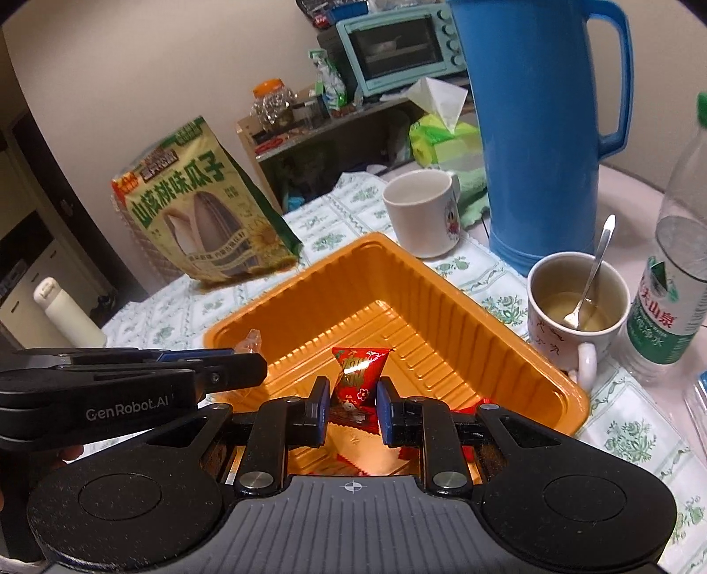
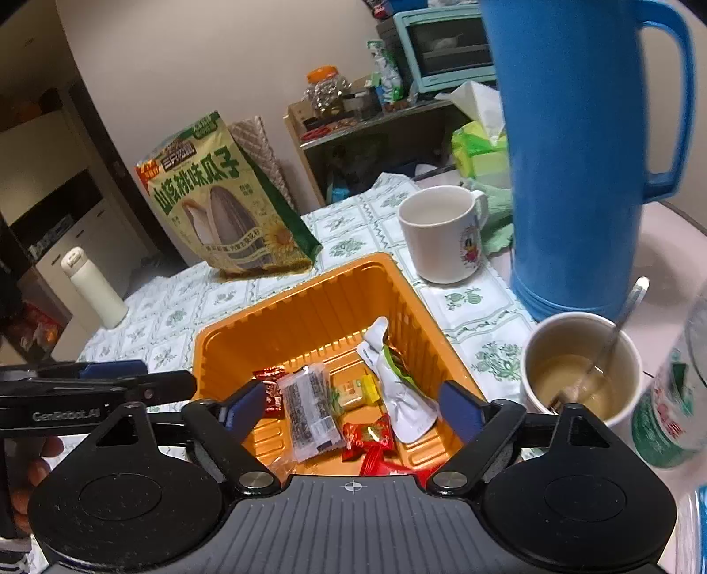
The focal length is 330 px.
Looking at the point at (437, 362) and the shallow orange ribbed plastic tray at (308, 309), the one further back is the shallow orange ribbed plastic tray at (308, 309).
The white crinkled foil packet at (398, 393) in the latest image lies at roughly 10.0in from the camera.
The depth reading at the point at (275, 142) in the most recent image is 45.7in.
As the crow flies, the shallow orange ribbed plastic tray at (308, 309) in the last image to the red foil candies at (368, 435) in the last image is 5.5in.
